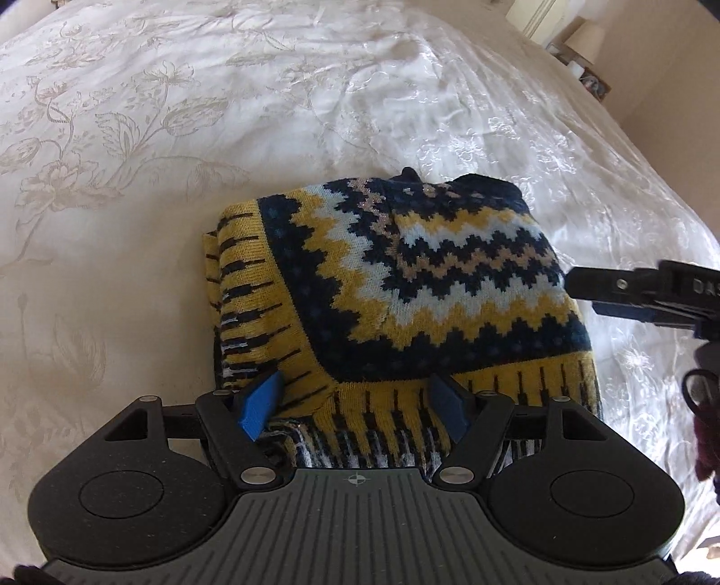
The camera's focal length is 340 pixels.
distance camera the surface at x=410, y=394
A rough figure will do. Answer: 14 cm.
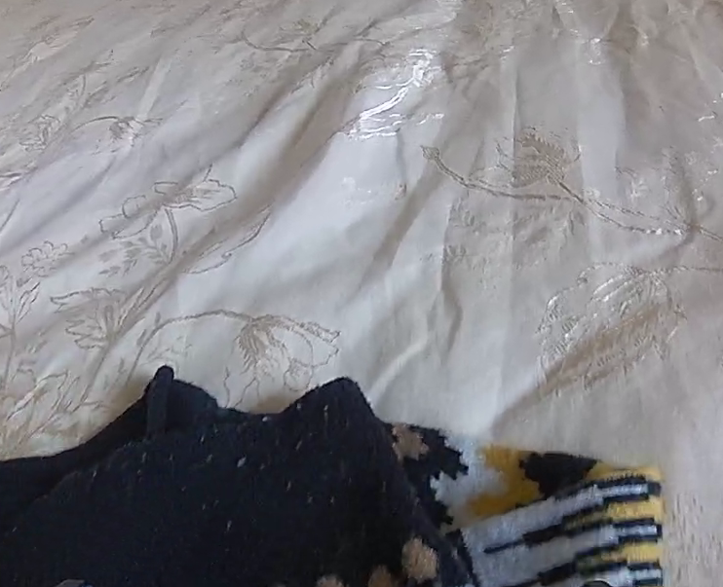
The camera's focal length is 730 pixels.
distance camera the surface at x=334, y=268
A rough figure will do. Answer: 30 cm.
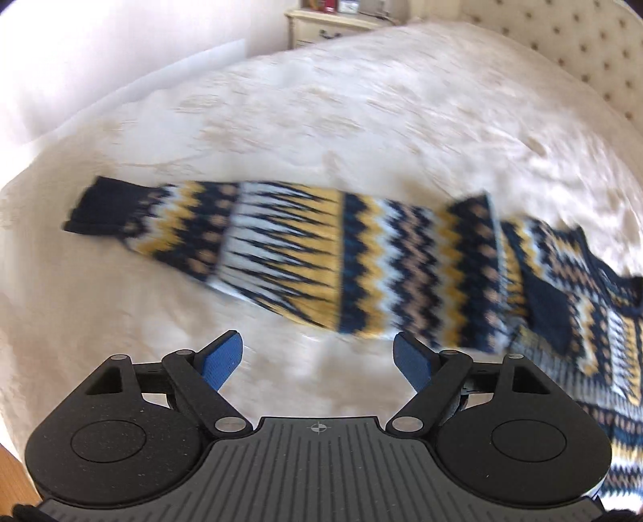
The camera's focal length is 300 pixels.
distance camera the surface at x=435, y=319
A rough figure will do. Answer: 21 cm.
